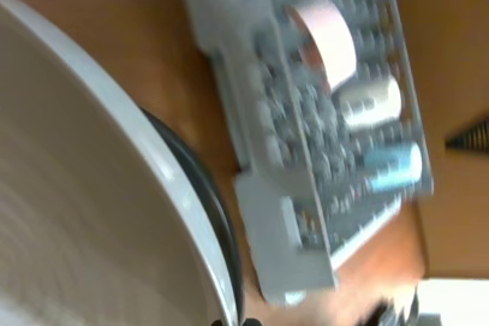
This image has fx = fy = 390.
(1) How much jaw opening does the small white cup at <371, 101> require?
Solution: 0.099 meters
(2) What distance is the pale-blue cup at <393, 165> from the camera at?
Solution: 0.689 meters
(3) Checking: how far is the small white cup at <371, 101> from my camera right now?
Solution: 0.632 meters
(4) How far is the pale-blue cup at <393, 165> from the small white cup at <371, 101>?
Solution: 0.127 meters
